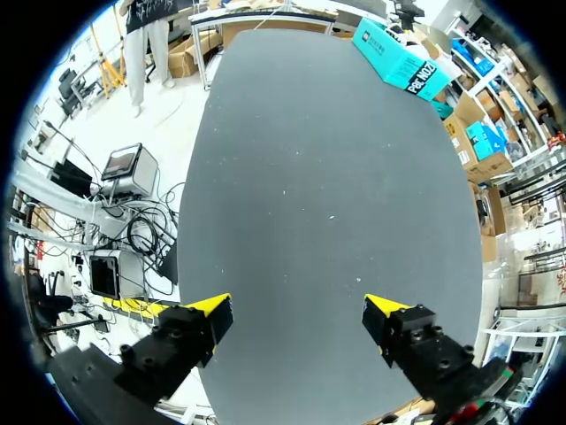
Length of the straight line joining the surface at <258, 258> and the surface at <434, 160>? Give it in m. Around 0.452 meters.
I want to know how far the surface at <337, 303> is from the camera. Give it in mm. Around 237 millimeters.
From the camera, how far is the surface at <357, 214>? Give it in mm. Around 269 millimeters.
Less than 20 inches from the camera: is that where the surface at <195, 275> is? Yes.
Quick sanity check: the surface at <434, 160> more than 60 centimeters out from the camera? No.
